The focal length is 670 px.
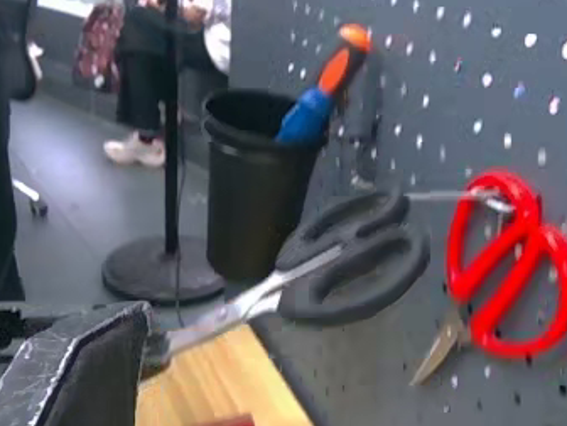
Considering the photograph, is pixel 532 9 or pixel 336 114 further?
pixel 336 114

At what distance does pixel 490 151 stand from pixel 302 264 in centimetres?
11.0

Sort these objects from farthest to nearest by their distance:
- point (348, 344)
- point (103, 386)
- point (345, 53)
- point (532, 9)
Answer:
point (348, 344)
point (345, 53)
point (532, 9)
point (103, 386)

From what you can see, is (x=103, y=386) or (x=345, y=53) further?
(x=345, y=53)

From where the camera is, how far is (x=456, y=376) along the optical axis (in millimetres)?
376

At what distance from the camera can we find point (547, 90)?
0.960 ft

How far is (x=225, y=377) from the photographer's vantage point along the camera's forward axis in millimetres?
622

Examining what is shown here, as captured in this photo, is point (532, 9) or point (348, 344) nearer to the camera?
point (532, 9)

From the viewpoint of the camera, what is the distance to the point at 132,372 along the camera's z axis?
3.85 inches

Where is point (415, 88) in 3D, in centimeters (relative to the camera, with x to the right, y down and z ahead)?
(7.7, -7.1, 38.7)

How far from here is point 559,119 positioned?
0.946ft

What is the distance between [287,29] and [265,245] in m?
0.194

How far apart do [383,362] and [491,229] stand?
0.522 feet

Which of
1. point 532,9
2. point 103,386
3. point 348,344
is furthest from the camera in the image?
point 348,344

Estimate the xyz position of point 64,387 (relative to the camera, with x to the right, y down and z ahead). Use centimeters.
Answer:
(-2.4, 1.9, 7.3)

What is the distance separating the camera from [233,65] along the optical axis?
0.672m

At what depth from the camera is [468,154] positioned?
0.349 metres

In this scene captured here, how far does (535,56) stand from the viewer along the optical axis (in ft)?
0.975

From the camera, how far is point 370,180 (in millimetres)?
448

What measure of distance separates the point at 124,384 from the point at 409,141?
33.0 centimetres

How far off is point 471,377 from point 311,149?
16.6 centimetres

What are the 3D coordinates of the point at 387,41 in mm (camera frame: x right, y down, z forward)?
(64, -104, 409)

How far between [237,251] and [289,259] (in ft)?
0.440
